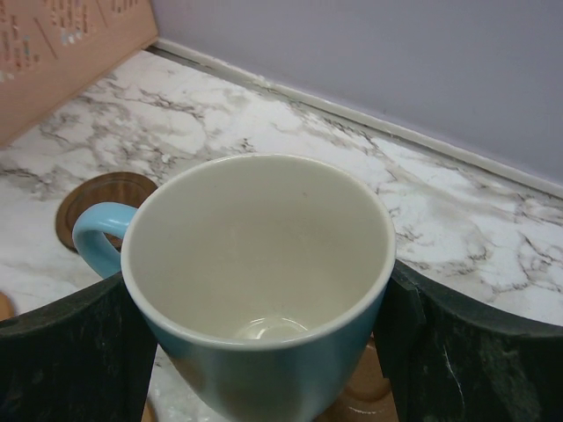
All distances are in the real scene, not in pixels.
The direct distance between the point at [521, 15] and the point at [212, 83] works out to 12.7 inches.
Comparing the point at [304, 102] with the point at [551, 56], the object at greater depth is the point at [304, 102].
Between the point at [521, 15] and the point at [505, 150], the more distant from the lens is the point at [505, 150].
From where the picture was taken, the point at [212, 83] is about 17.1 inches away.
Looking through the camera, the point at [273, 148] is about 14.1 inches away.
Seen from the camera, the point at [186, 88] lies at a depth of 16.8 inches.
